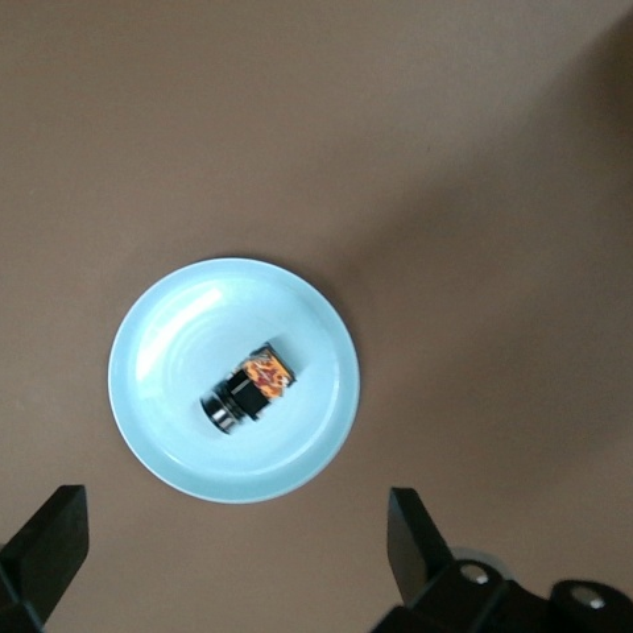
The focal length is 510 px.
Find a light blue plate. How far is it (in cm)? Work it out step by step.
Pixel: (191, 329)
Edges: (146, 293), (322, 469)
Size in pixels = sqrt((322 - 146)**2 + (469 - 293)**2) = 249 px
Real size ~ 18.6 cm
Depth = focal length * real size / size in pixels = 510 * 18.6 / 249 = 38.1 cm
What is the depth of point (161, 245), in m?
0.383
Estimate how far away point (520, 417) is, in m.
0.397
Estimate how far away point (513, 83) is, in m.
0.363
